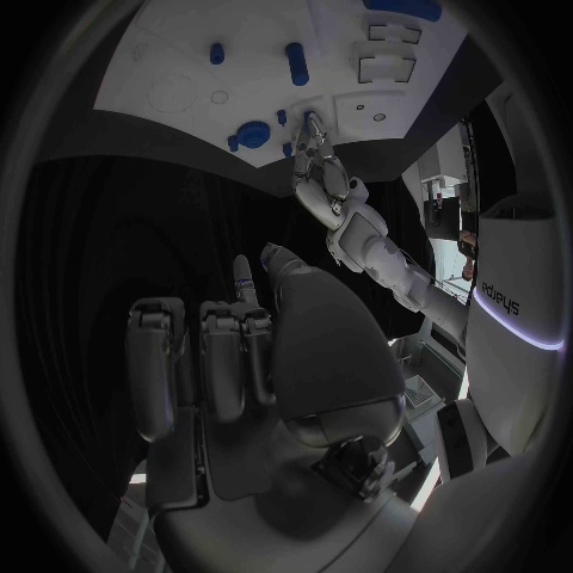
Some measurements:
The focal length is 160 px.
the spot at pixel 204,148 camera range:
25.5 centimetres
the spot at pixel 165,277 distance from lens:
57.3 centimetres
lens-to-spot at pixel 201,253 distance:
71.6 centimetres
the spot at pixel 388,333 to the spot at pixel 263,127 straight line:
159.7 centimetres
the spot at pixel 388,333 depth:
129.7 centimetres
nearer the camera, the spot at pixel 351,152 or the spot at pixel 263,127:
the spot at pixel 263,127
